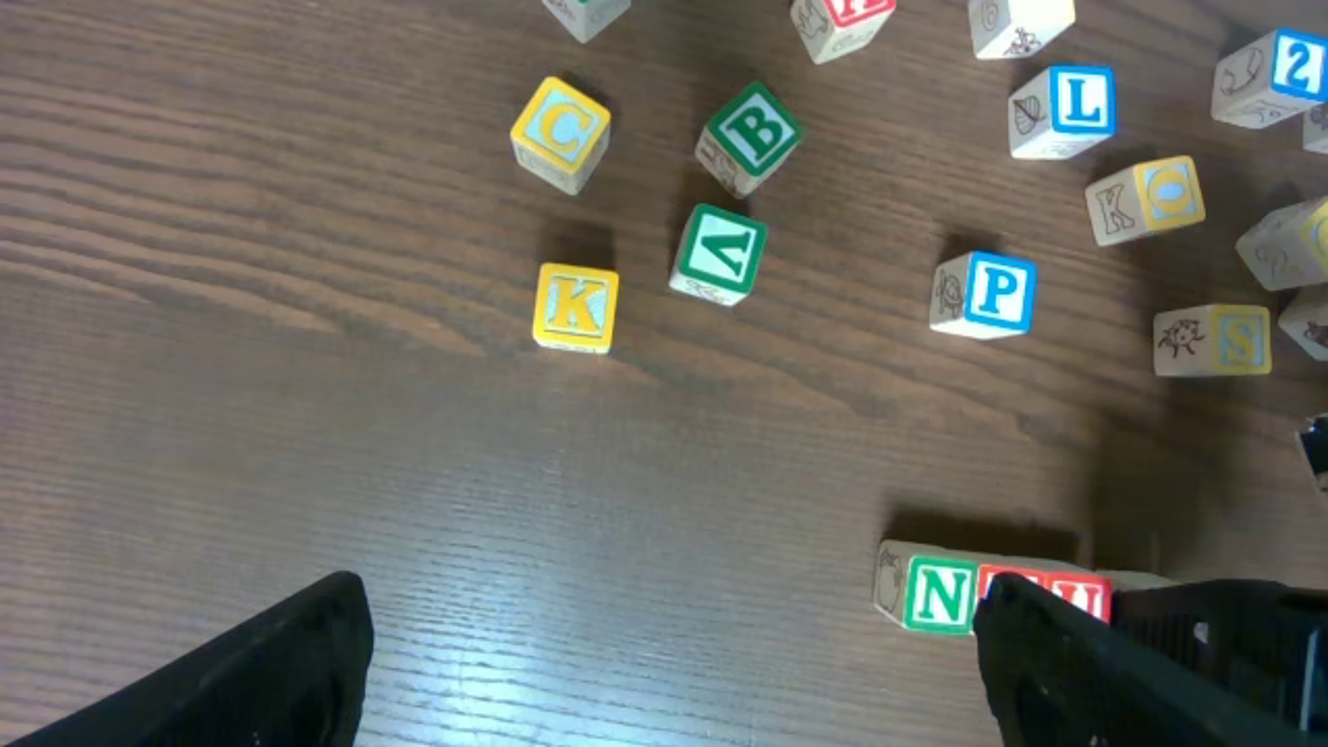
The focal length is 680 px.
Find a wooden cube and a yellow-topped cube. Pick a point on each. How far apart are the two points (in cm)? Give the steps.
Wooden cube: at (1146, 200), depth ≈ 28.9 cm
Yellow-topped cube: at (577, 289), depth ≈ 25.9 cm
Offset in the image plane ≈ 24.5 cm
Depth offset = 28.9 - 25.9 = 3.0 cm
Total distance = √(offset in the image plane² + depth offset²) = √(24.5² + 3.0²) = 24.7 cm
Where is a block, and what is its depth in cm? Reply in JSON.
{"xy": [1270, 81], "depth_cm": 30.0}
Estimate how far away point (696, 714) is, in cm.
28.6
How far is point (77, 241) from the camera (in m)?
0.266
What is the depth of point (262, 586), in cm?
26.9
